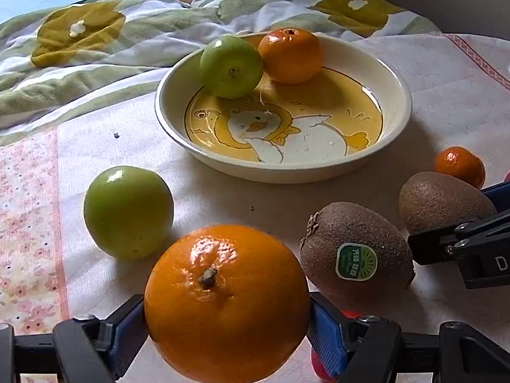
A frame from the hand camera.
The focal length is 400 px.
Applying a synthetic depth-of-field filter focused right near the lens, which would lose less detail, the orange at (226, 295) or the green apple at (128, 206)? -> The orange.
Starting above the green apple, does the gripper need to move left in the image to reach the orange at (226, 295)? -> No.
If you rotated this photo by 180 degrees, would the orange at (226, 295) be the higher of the two, compared with the green apple? -> Yes.
To bring the orange at (226, 295) toward the green apple, should the gripper drag it rightward in the image? -> No.
Would a stick that only spans the distance from the camera to the green apple be long enough to touch the orange at (226, 295) from the camera? -> Yes.
